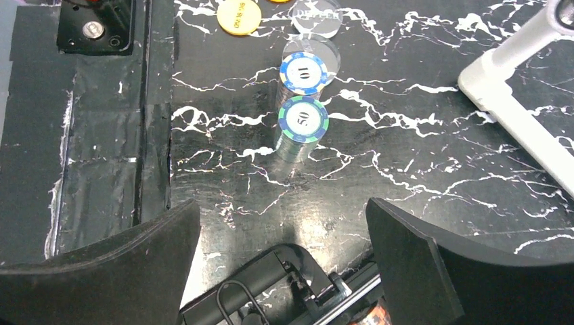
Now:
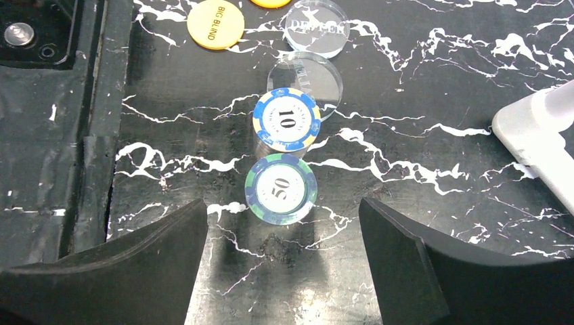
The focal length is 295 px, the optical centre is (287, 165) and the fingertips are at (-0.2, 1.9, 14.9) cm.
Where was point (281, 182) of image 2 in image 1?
[303, 114]
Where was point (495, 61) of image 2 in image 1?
[458, 35]
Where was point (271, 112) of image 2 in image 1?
[292, 69]
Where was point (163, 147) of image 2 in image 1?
[206, 109]
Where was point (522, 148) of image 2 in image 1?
[480, 97]
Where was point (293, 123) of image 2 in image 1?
[308, 75]
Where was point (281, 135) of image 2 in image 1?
[301, 84]
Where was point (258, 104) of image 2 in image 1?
[283, 64]
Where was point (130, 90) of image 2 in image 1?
[178, 68]
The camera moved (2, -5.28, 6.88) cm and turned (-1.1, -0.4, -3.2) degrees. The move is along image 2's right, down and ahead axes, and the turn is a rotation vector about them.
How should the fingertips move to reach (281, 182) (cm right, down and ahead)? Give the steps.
In image 1: (303, 114)
Lens distortion: small
Corrected for the turn = (303, 114) rotated by (1.1, 0.4, 3.2) degrees = (308, 109)
Shift in y = 109 - 182 = -73 px
Pixels from centre = 109 - 165 = -56 px
Depth = (focal length * move down - pixels from centre * move ahead) / shift = (295 * (-5.28) - (-56) * 6.88) / (-73) = (-1557.6 - (-385.28)) / (-73) = -1172.32 / (-73) = 16.1 cm
Right of the camera = (x - centre x) * depth / focal length = (281 - 287) * 16.1 / 295 = -0.3 cm
Down from the camera = (y - centre y) * depth / focal length = (182 - 165) * 16.1 / 295 = 0.9 cm
From the fingertips = (right, down, depth) - fingertips = (-0.3, 0.9, 16.1) - (-0.2, 1.9, 14.9) = (-0.1, -1.0, 1.2) cm
Is that point where the fingertips would close? no
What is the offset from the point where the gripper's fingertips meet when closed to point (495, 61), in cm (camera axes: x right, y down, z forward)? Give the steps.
In image 1: (458, 35)
Lens distortion: small, but there's too little parallax to triangulate reliably
Depth: about 27.8 cm
Right of the camera: about 19.9 cm
Down from the camera: about -10.0 cm
From the fingertips = (right, down, depth) - fingertips = (19.9, -10.0, 27.8) - (-0.2, 1.9, 14.9) = (20.1, -11.9, 12.9) cm
Is that point where the fingertips would close? no
